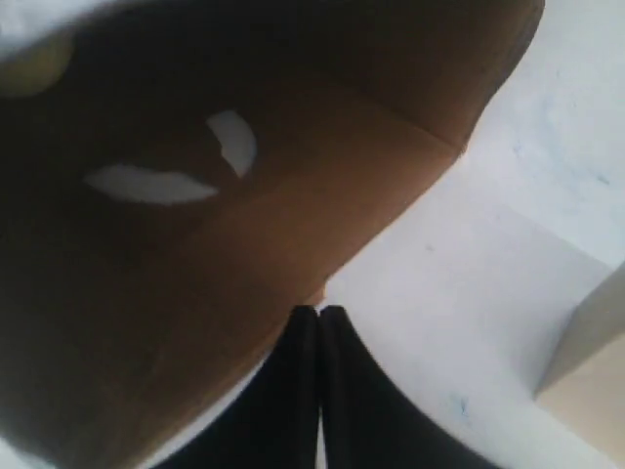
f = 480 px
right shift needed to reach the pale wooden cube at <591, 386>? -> yes
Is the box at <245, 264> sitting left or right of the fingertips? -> left
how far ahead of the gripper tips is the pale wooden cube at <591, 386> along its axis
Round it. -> 2 cm
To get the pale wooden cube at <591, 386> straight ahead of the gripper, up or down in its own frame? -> down
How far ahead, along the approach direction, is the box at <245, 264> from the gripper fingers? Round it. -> 7 cm
